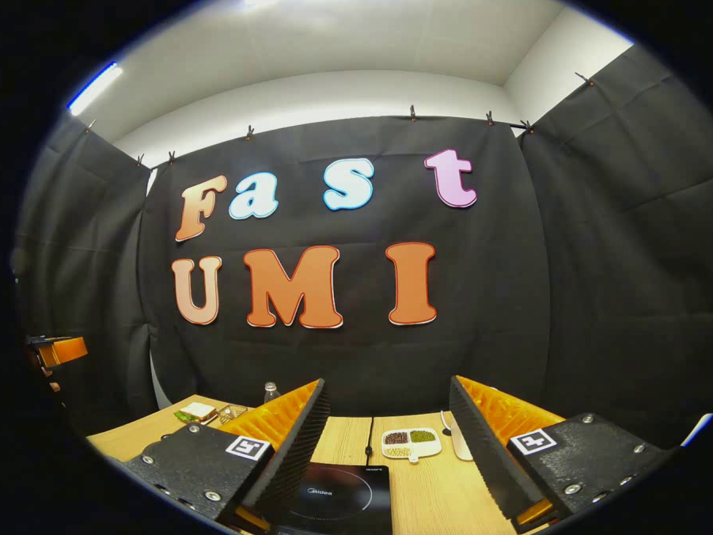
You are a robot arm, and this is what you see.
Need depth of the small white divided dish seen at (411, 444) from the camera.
Roughly 51.2 cm
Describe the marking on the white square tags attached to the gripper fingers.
Black-and-white fiducial marker pattern
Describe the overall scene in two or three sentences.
A wide fisheye view shows a light wooden table with a black cooktop, a white divided dish and a few other items on it, with two gripper fingers reaching in from the bottom. Black cloth hangs behind and on both sides of the table. Large colorful letters on the cloth spell "Fast UMI".
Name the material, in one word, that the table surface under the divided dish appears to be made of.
Wood
